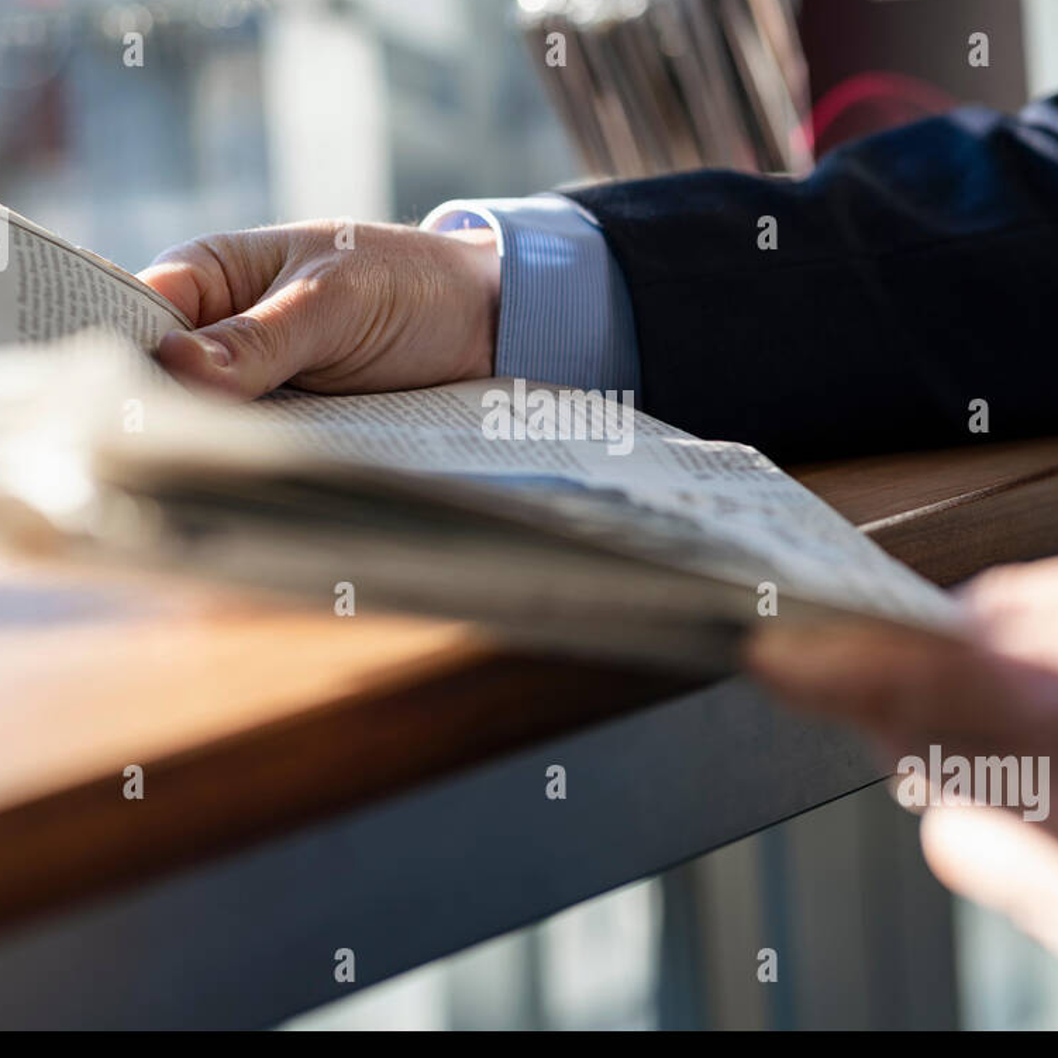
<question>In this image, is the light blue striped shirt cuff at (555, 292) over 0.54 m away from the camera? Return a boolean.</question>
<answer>True</answer>
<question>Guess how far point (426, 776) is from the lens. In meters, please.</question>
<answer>0.631 m.</answer>
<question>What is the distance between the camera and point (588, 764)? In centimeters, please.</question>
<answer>66.2 cm.</answer>
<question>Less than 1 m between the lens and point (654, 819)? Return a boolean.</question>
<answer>True</answer>
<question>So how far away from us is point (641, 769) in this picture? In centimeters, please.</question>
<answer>67.9 cm.</answer>
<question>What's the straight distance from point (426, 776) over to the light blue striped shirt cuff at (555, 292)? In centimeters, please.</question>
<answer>29.2 cm.</answer>
